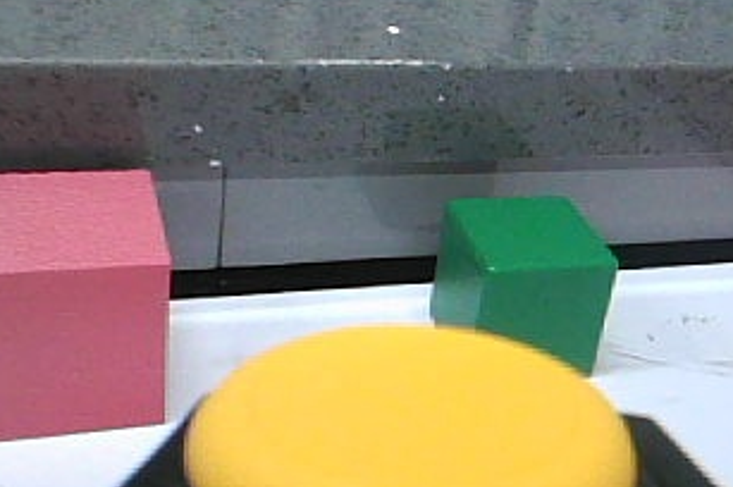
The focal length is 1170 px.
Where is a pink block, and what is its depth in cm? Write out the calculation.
Pixel: (58, 251)
Endpoints: (57, 172), (65, 432)
Apparent span = sqrt((65 - 57)^2 + (432 - 172)^2) = 260 px
True span ≈ 8.2 cm
Distance from the camera = focal length * true span / apparent span = 1170 * 8.2 / 260 = 36.9 cm
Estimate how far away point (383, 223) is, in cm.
44.7
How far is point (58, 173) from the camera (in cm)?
38.0
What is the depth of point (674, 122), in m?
0.461
